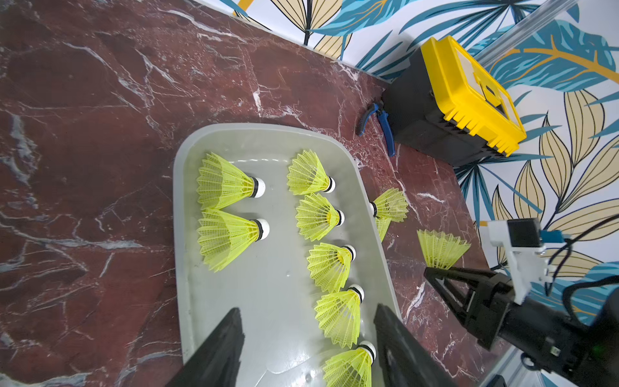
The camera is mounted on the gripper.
Regarding the picture, is the pinched shuttlecock located at [224, 184] down or up from the shallow grey-beige plastic tray located at [265, 284]?
up
Is the pinched shuttlecock located at [224, 184] currently to the right of your hand? Write 1 for yes and 0 for no.
0
In the camera image, which side of the gripper is the shallow grey-beige plastic tray located at [265, 284] on: left or right?
left
